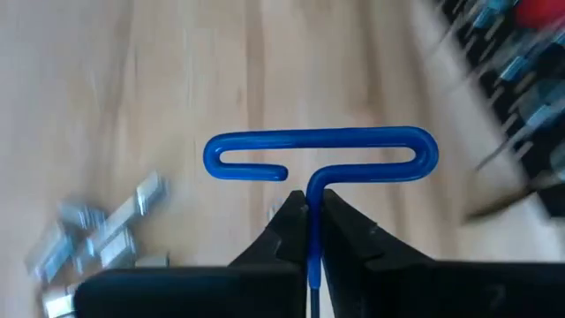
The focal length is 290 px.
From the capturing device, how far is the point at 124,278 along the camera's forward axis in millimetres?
35

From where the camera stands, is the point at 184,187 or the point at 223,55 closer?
the point at 184,187

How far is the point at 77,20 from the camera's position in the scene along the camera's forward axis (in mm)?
214

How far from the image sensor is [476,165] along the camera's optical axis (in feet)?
0.873

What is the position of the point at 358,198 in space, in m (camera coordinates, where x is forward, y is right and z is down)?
(0.230, 0.063, 0.033)

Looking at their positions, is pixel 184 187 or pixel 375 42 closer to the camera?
pixel 184 187

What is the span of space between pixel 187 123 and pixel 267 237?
163 millimetres

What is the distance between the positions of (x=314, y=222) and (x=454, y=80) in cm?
26.8

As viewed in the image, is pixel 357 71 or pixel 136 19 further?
pixel 357 71

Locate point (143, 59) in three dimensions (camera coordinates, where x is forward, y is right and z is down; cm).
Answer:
(21.8, -10.5, -7.5)

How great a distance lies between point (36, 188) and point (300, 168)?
177 millimetres

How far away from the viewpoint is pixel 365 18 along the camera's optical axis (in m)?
0.279

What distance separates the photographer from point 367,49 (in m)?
0.270

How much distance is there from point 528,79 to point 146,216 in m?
0.302

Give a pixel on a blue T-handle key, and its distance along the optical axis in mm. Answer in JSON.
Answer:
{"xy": [321, 138], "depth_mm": 93}

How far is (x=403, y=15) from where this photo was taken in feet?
0.956

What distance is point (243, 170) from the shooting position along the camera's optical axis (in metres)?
0.101

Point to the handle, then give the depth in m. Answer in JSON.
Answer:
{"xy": [264, 145], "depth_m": 0.099}

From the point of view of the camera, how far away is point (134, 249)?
0.578 feet
